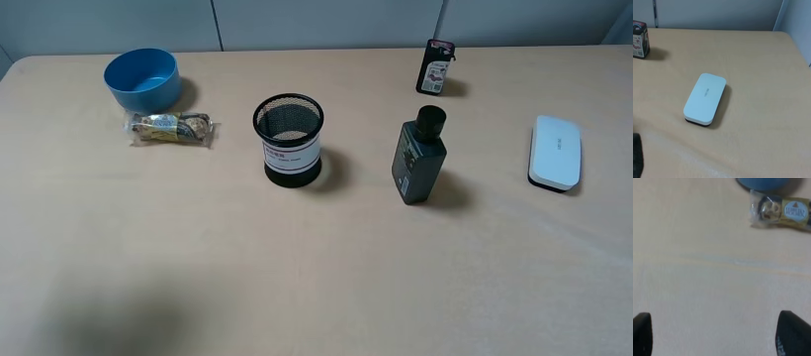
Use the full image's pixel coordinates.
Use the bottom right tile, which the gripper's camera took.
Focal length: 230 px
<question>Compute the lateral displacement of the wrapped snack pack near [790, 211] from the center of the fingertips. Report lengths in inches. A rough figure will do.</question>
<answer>Roughly 4 in right for the wrapped snack pack near [790, 211].</answer>
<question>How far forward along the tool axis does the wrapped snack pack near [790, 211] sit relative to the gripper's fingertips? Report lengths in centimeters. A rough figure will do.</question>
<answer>Roughly 21 cm ahead of the tips.</answer>
